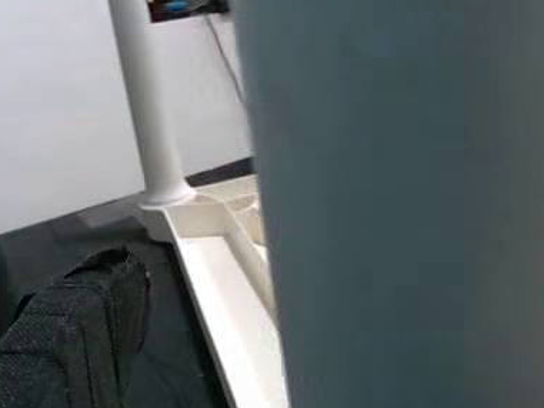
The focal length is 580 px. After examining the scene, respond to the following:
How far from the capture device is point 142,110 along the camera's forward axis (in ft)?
1.731

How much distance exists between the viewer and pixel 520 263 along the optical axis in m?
0.049

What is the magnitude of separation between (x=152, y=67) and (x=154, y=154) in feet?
0.258

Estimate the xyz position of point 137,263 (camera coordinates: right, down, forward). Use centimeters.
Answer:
(-2.4, 1.1, 10.3)

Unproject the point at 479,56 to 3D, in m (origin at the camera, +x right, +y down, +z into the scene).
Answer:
(0.017, -0.012, 0.047)

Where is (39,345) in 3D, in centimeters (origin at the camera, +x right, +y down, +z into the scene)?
(-2.9, 1.7, 7.1)

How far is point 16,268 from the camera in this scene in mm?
576

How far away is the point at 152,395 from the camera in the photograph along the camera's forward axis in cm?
34.0

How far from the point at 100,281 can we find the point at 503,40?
0.066 metres

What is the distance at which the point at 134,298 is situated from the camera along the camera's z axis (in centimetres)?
9.8

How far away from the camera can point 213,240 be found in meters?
0.485

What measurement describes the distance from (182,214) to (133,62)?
0.142m

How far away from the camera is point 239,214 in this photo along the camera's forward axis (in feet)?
1.701

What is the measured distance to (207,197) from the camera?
550 millimetres

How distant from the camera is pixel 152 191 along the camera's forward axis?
0.545 meters
